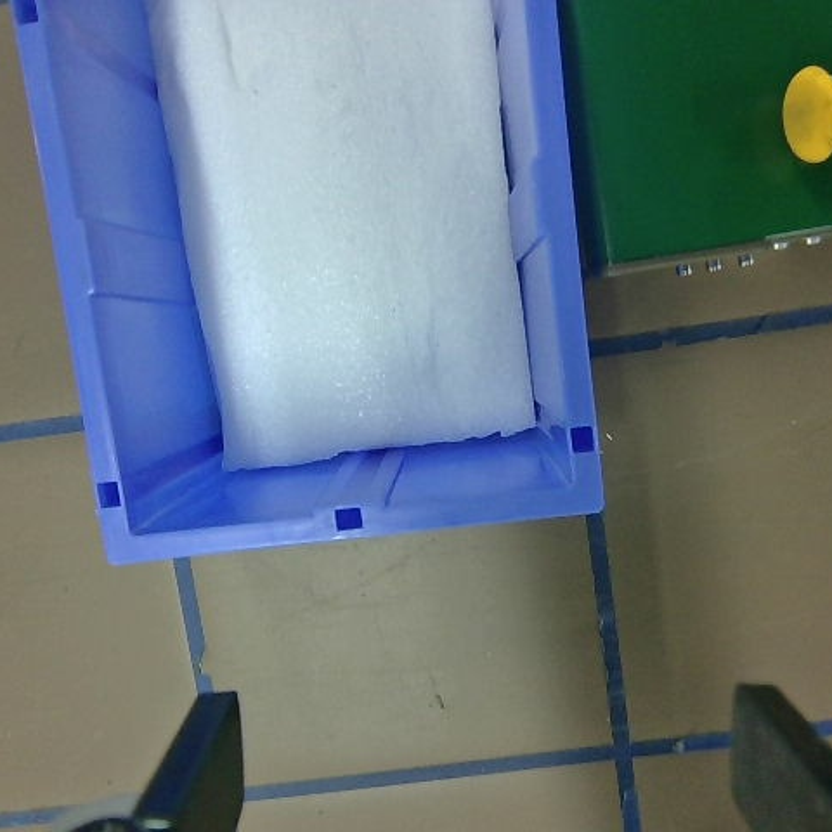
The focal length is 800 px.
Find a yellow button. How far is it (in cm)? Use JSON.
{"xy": [815, 104], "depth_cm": 33.9}
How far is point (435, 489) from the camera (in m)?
0.34
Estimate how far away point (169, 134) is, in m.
0.41
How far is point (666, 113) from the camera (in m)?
0.36
